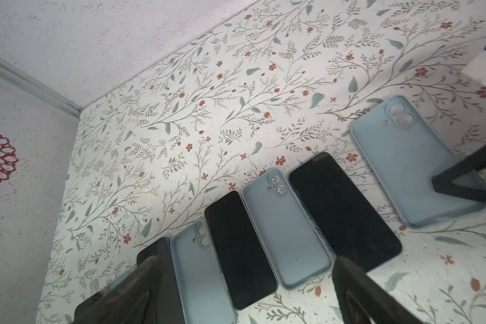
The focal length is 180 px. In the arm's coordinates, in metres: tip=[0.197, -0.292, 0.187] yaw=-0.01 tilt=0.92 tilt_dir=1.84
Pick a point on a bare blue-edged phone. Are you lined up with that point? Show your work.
Bare blue-edged phone: at (344, 210)
Spot straight below the gripper: (289, 255)
Offset right in the picture ≈ 0.078 m
Offset up in the picture ≈ 0.053 m
Picture right, in the arm's axes = (cos(yaw), sin(yaw)) = (cos(-0.01), sin(-0.01)) = (1.000, -0.010)
Picture up, in the arm's axes = (-sin(yaw), cos(yaw)) = (0.010, 1.000)
Move = offset right · picture right + offset up · picture up = 0.078 · (1.000, -0.010) + 0.053 · (0.010, 1.000) = (0.079, 0.052) m
New position = tip + move = (0.197, -0.292) + (0.079, 0.052) = (0.276, -0.240) m
Distance to move = √(0.079² + 0.052²) = 0.095 m
Lined up (within 0.02 m)? 0.095 ≥ 0.02, so no
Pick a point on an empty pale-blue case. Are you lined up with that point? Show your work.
Empty pale-blue case: at (412, 162)
Spot straight below the gripper: (289, 255)
Offset right in the picture ≈ 0.170 m
Offset up in the picture ≈ 0.105 m
Picture right, in the arm's axes = (cos(yaw), sin(yaw)) = (cos(-0.01), sin(-0.01)) = (1.000, -0.010)
Picture up, in the arm's axes = (-sin(yaw), cos(yaw)) = (0.010, 1.000)
Move = offset right · picture right + offset up · picture up = 0.170 · (1.000, -0.010) + 0.105 · (0.010, 1.000) = (0.171, 0.103) m
New position = tip + move = (0.197, -0.292) + (0.171, 0.103) = (0.368, -0.189) m
Distance to move = √(0.171² + 0.103²) = 0.200 m
Lined up (within 0.02 m)? 0.200 ≥ 0.02, so no
